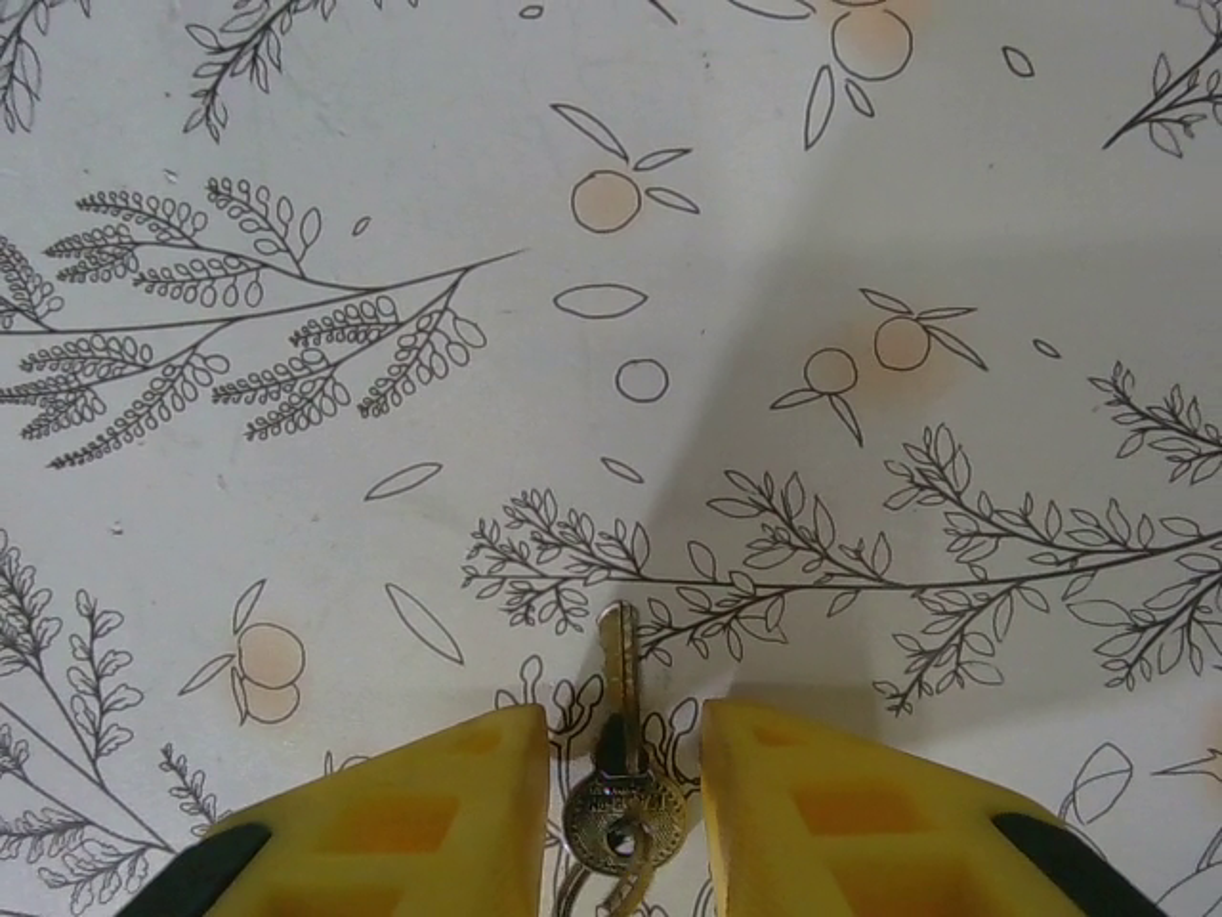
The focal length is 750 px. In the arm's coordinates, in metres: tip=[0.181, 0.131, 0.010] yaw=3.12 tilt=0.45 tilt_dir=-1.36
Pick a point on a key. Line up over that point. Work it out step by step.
Key: pixel (613, 765)
Going straight down, the gripper lands at: (626, 742)
Offset right in the image ≈ -0.002 m
Offset up in the image ≈ -0.003 m
Image right, in the arm's axes = (cos(yaw), sin(yaw)) = (cos(3.12), sin(3.12)) = (-1.000, 0.022)
Image up, in the arm's axes = (-sin(yaw), cos(yaw)) = (-0.022, -1.000)
Move = offset right · image right + offset up · image up = -0.002 · (-1.000, 0.022) + (-0.003) · (-0.022, -1.000) = (0.002, 0.003) m
Target = tip + move = (0.181, 0.131) + (0.002, 0.003) = (0.183, 0.134) m
Length of the move = √(0.002² + 0.003²) = 0.004 m
Lined up before the move (within 0.02 m)? 0.004 < 0.02, so yes
